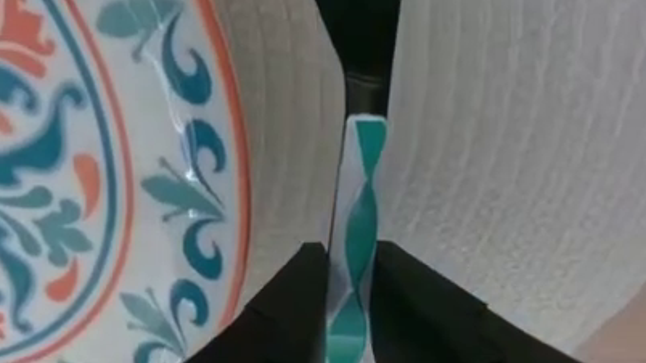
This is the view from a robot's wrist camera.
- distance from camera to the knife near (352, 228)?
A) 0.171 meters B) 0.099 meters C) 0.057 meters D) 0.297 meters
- B
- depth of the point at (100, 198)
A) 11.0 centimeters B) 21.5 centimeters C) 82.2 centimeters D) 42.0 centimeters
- A
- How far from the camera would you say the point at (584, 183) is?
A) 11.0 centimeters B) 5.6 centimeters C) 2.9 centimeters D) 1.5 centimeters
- A
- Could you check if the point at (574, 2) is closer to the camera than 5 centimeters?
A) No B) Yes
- A
